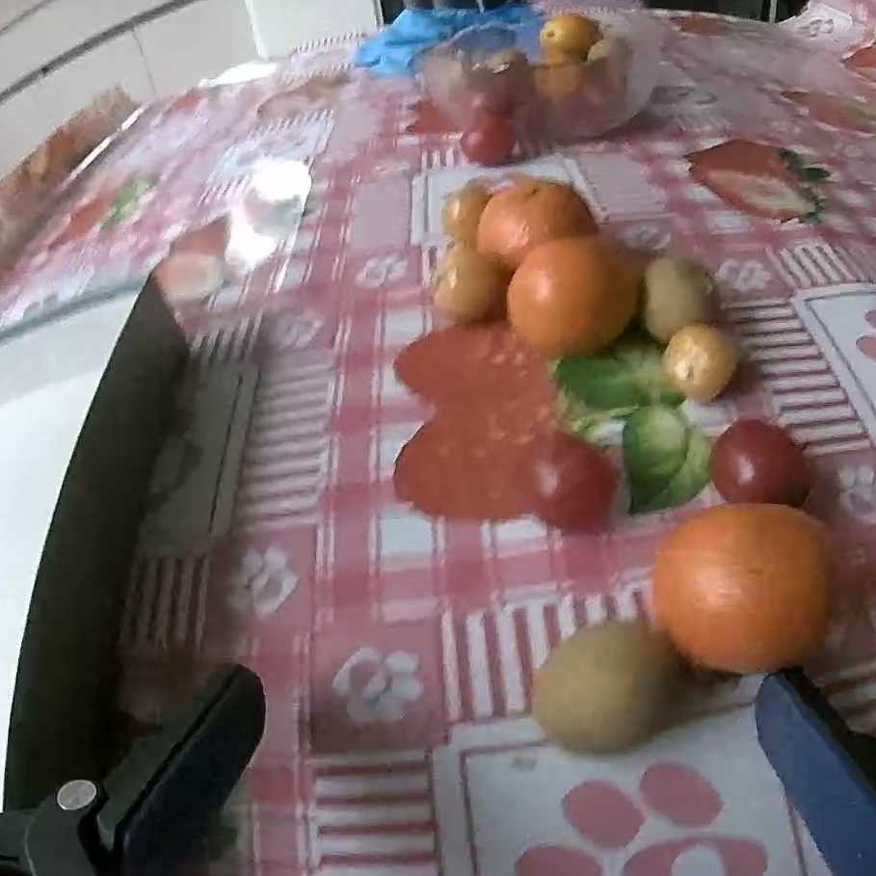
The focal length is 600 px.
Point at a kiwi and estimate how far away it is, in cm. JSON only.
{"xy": [603, 688], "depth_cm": 9.9}
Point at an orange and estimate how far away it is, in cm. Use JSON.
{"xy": [743, 587], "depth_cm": 9.5}
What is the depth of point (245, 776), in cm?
11.1
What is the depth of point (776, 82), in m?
0.326
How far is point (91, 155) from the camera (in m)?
0.377
